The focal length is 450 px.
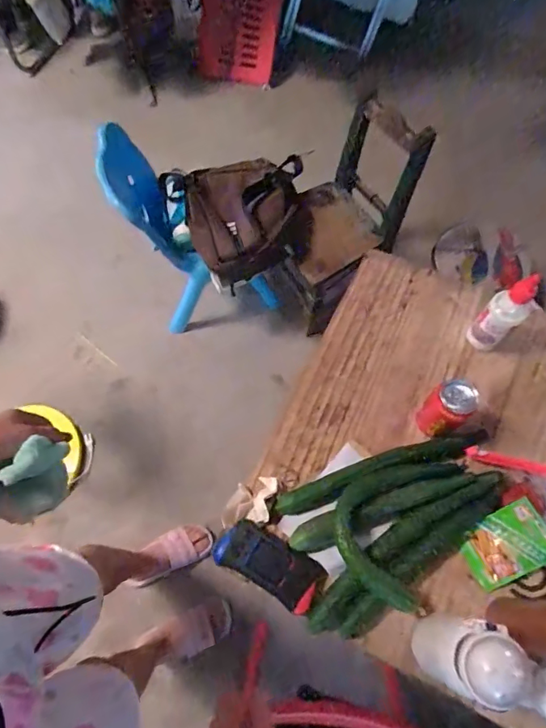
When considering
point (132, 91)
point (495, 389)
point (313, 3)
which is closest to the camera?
point (495, 389)

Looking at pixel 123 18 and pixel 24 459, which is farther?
pixel 123 18

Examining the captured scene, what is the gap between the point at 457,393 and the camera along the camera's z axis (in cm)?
66.3

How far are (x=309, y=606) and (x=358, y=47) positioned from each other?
226.2cm

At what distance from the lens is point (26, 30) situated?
2.06 metres

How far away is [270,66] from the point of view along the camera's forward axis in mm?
2066

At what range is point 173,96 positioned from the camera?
2.12 metres

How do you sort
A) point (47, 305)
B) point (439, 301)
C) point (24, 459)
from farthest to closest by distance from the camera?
1. point (47, 305)
2. point (439, 301)
3. point (24, 459)

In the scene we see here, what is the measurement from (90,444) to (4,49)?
2039 mm

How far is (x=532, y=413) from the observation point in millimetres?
766

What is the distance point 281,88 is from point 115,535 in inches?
77.69

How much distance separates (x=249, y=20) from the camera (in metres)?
1.88

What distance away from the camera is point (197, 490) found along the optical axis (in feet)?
4.68

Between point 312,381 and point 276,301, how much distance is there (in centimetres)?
66.3

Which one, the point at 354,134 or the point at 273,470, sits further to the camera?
the point at 354,134

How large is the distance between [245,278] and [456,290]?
1.826 ft

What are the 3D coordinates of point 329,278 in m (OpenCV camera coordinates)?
(0.153, -0.233, 1.271)

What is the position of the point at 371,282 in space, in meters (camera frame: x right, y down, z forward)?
(0.185, -0.152, 0.876)

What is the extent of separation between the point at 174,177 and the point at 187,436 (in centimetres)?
77.8

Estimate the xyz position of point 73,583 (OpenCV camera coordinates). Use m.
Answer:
(-0.285, 0.315, 0.615)

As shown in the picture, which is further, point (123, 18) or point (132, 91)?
point (132, 91)

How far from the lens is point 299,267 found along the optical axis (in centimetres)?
125.3

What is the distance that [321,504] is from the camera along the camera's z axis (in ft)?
2.27
